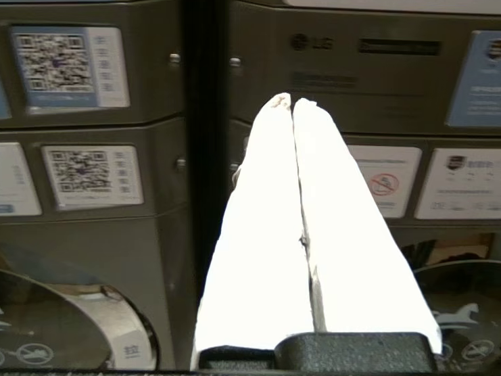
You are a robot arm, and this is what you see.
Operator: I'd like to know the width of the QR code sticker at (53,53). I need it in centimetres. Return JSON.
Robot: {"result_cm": 6.4}
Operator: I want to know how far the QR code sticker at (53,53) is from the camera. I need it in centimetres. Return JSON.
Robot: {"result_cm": 42.6}
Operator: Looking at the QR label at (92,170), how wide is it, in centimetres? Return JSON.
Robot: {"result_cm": 9.9}
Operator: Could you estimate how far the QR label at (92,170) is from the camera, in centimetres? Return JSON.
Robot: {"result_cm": 50.7}
